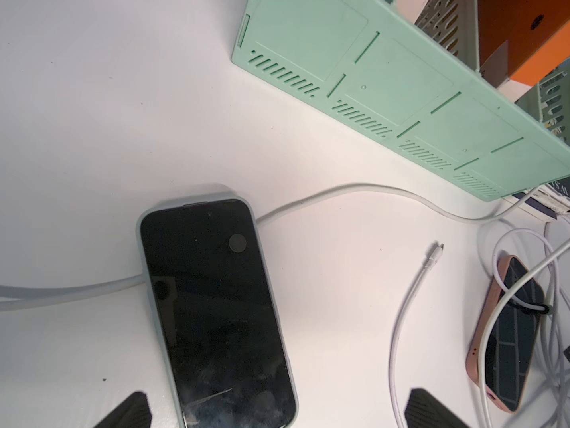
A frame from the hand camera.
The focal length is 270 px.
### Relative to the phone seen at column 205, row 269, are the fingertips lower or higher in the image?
The fingertips are lower in the image.

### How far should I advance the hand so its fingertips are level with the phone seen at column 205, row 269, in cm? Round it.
Looks like 8 cm.

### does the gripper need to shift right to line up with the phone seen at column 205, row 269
no

